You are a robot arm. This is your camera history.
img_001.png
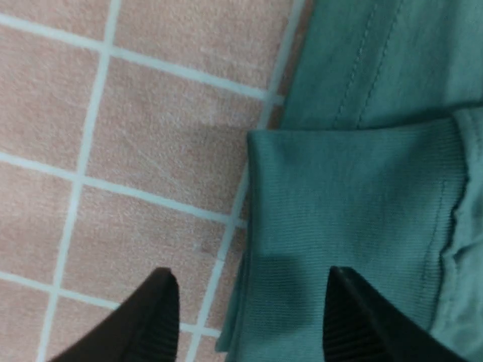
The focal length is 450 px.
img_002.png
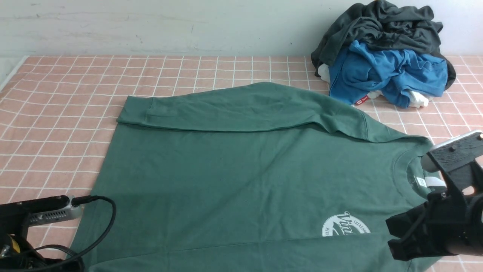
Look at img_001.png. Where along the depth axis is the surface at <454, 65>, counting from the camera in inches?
5.1in

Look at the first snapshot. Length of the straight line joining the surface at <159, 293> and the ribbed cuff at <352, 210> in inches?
2.6in

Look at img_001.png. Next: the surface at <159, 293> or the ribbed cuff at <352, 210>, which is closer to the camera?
the surface at <159, 293>

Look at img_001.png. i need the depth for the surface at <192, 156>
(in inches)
5.6in

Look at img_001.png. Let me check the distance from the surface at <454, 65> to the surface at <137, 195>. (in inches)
4.1in

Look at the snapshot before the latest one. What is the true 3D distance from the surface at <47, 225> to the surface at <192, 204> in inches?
1.9in

